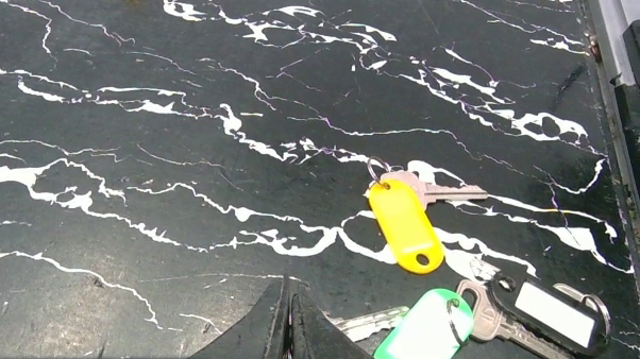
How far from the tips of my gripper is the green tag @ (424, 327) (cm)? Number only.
5.4
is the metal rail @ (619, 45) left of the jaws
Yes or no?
No
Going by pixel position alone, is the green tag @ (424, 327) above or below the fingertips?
Below
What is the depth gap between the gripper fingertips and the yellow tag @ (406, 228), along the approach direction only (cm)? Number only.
3.8
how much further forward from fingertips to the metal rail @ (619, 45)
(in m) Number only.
0.215
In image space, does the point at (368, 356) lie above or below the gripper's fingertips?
Below
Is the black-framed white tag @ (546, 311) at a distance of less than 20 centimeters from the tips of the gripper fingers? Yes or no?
Yes
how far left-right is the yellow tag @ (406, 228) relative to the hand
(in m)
right 0.051
